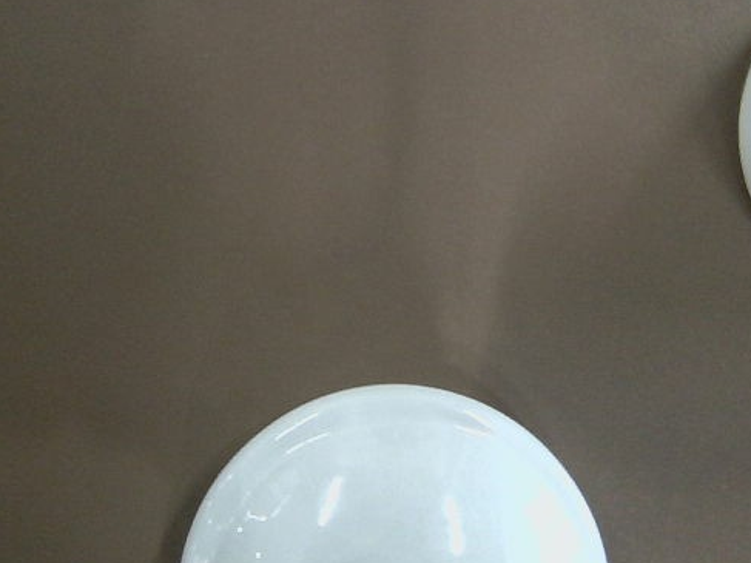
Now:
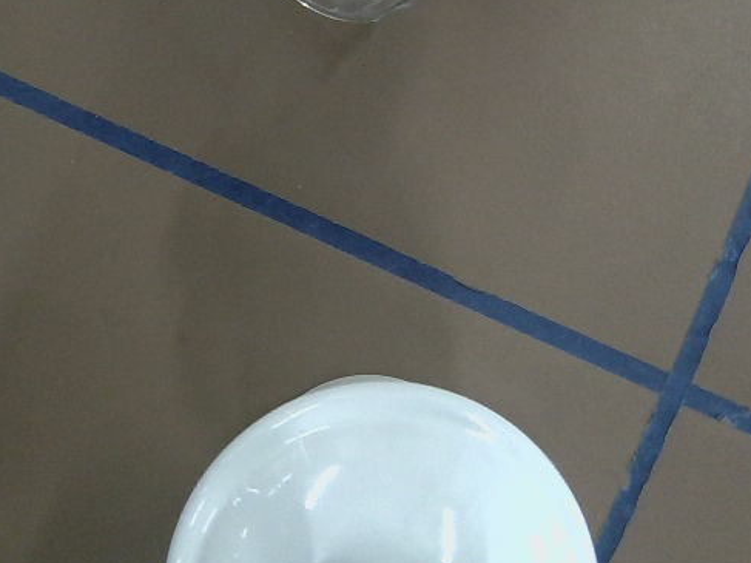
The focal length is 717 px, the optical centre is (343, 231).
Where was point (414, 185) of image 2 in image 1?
out of view
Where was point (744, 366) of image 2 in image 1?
out of view
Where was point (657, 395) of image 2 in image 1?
out of view
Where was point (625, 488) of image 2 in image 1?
out of view
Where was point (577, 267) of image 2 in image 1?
out of view
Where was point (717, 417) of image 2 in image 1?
out of view
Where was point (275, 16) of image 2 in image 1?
out of view
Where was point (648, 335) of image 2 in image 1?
out of view
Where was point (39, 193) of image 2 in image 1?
out of view
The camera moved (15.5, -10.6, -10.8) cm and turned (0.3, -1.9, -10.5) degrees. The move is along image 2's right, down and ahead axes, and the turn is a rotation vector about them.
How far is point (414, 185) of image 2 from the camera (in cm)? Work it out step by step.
Same point in image 1: out of view, so can't triangulate
Estimated depth ≈ 30.0 cm
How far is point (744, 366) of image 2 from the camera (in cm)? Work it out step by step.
Same point in image 1: out of view, so can't triangulate
Estimated depth ≈ 29.7 cm
